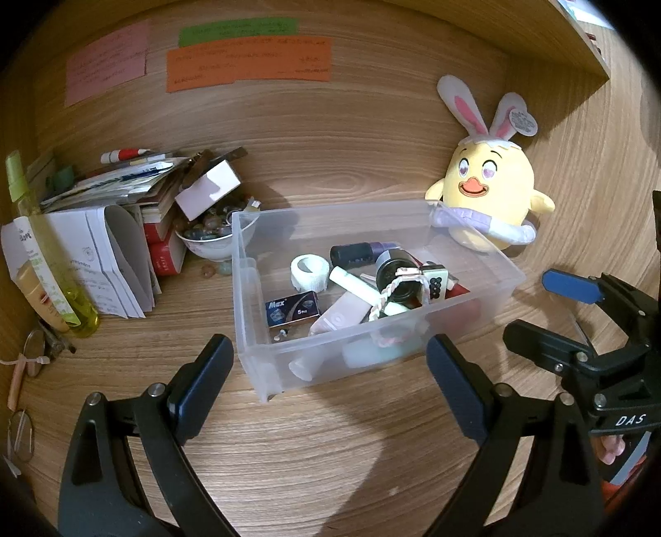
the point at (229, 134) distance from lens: 10.8in
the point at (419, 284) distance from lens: 8.6in
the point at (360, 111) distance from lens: 11.8in
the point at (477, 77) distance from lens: 11.0in
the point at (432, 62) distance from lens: 10.3in
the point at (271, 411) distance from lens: 6.6in
